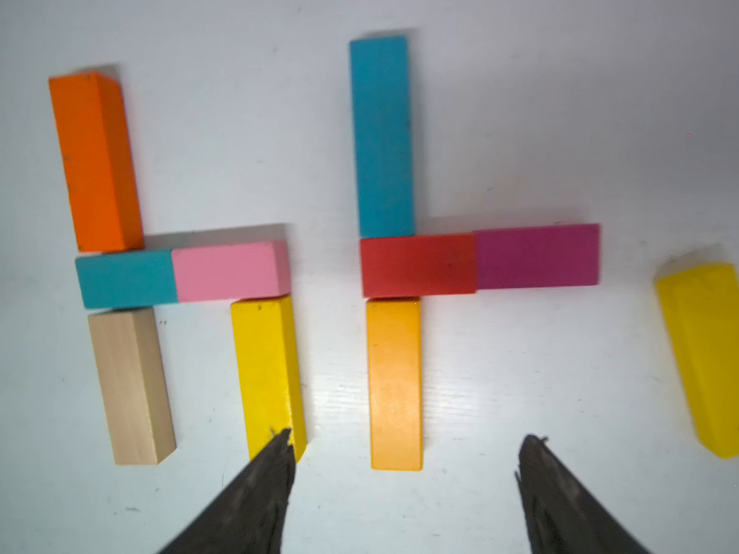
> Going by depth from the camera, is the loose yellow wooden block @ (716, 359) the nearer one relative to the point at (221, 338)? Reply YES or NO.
YES
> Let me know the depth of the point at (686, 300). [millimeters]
about 137 mm
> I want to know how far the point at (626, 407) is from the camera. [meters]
about 0.160 m
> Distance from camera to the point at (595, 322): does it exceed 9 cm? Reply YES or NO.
YES
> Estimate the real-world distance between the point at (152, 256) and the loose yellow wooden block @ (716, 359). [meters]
about 0.294 m
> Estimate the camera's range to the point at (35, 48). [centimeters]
about 19.6 cm
